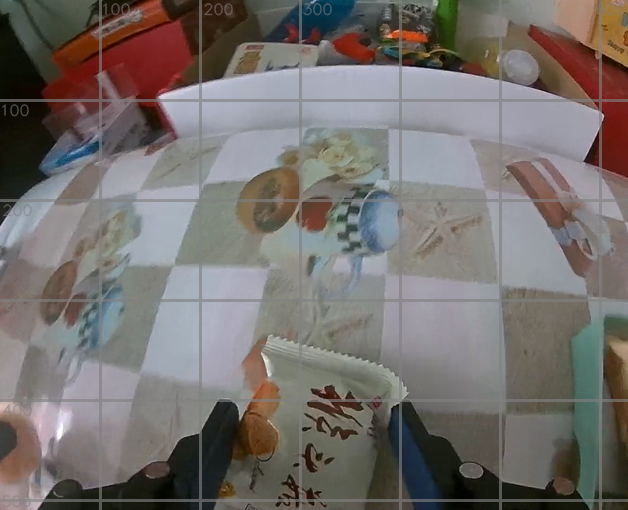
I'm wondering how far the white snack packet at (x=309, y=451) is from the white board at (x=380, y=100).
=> 24.6 cm
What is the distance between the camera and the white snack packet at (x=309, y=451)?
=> 9.3 cm
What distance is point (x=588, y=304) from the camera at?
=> 13.5 cm
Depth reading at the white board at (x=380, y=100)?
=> 24.2 cm
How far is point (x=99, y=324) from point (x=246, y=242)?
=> 10.4 cm
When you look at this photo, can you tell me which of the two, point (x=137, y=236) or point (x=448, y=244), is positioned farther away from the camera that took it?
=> Point (x=137, y=236)
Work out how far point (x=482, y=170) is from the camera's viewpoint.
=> 19.2 cm
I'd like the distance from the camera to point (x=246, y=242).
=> 18.3 cm
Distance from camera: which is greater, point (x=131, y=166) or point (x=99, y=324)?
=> Point (x=131, y=166)
